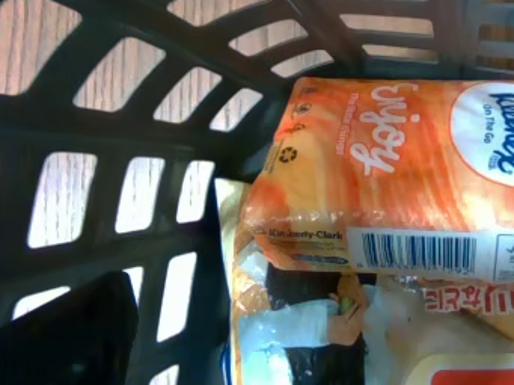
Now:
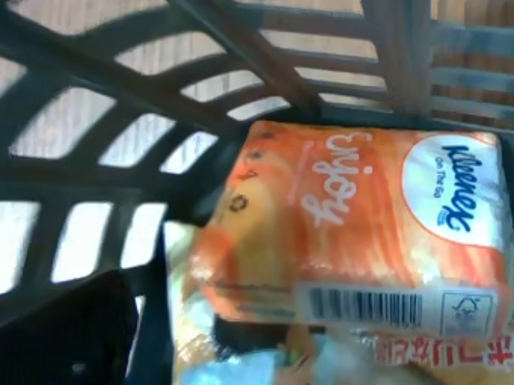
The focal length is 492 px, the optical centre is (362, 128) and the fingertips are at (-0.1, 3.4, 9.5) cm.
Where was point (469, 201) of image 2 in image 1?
out of view
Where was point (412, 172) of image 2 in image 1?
[460, 119]
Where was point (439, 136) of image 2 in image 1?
[485, 84]
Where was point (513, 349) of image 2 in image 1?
out of view
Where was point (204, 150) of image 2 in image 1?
[249, 108]
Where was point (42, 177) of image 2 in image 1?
[102, 130]
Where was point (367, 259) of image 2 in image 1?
[419, 204]
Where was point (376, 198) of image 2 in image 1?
[425, 145]
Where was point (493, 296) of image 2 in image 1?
out of view
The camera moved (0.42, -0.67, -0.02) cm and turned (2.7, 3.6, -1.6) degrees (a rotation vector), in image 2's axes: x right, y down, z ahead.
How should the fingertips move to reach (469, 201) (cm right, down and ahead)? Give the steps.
In image 1: out of view, so can't triangulate
Depth by eye ~ 11.7 cm
Right of the camera = (x - centre x) * depth / focal length = (469 - 362) * 11.7 / 492 = 2.5 cm
Down from the camera = (y - centre y) * depth / focal length = (201 - 128) * 11.7 / 492 = 1.7 cm
Offset = (right, down, depth) - fingertips = (2.5, 1.7, 11.7) - (-0.1, 3.4, 9.5) = (2.6, -1.7, 2.2) cm
Between the fingers? no
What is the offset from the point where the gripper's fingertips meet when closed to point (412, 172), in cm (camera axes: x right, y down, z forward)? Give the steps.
In image 1: (460, 119)
Lens distortion: small
With the camera's turn undone = (460, 119) rotated by (-2.7, -3.6, 1.6) degrees = (428, 144)
Shift in y = 144 - 172 = -28 px
Pixels from centre = 144 - 128 = 16 px
Depth = (focal length * move down - pixels from centre * move ahead) / shift = (492 * (-0.67) - 16 * (-0.02)) / (-28) = (-329.64 - (-0.32)) / (-28) = -329.32 / (-28) = 11.8 cm
Right of the camera = (x - centre x) * depth / focal length = (412 - 362) * 11.8 / 492 = 1.2 cm
Down from the camera = (y - centre y) * depth / focal length = (172 - 128) * 11.8 / 492 = 1.1 cm
Offset = (right, down, depth) - fingertips = (1.2, 1.1, 11.8) - (-0.1, 3.4, 9.5) = (1.3, -2.3, 2.3) cm
Between the fingers? no
